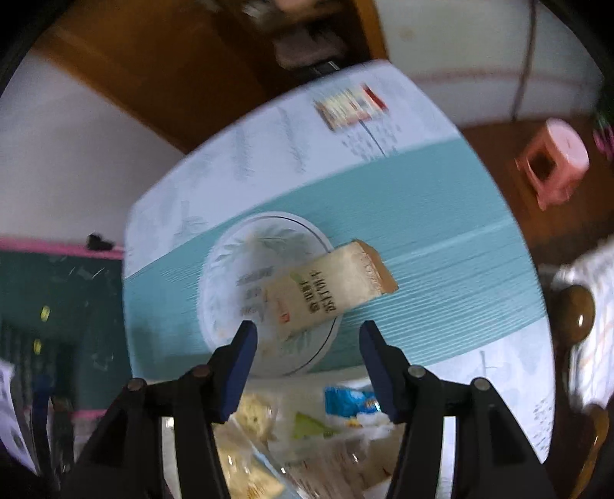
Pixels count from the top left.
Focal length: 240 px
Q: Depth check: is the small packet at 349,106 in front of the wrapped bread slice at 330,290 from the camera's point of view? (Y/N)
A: N
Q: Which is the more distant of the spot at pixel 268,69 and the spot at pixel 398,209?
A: In terms of distance to the camera, between the spot at pixel 268,69 and the spot at pixel 398,209 the larger belongs to the spot at pixel 268,69.
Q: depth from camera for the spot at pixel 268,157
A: The distance from the camera to the spot at pixel 268,157 is 31.1 cm.
